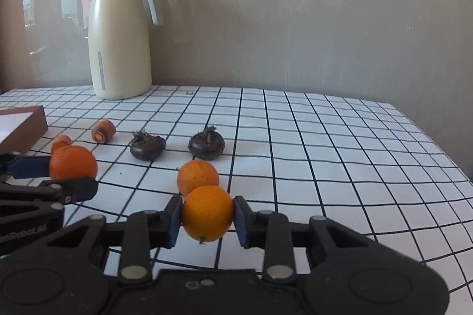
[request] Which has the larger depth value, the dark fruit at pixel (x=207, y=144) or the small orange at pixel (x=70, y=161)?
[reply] the dark fruit
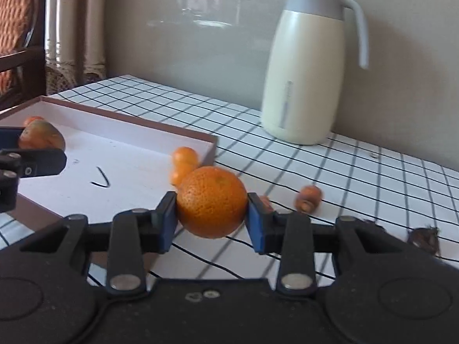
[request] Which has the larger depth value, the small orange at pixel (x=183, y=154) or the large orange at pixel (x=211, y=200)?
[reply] the small orange
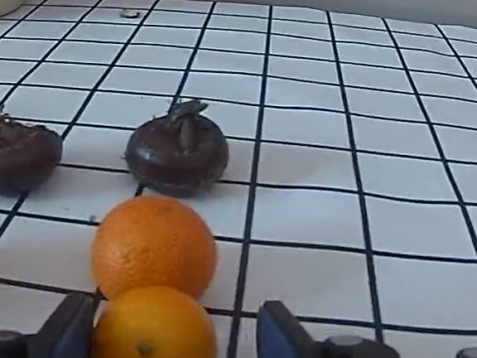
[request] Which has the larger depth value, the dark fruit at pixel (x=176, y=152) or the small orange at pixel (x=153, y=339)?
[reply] the dark fruit
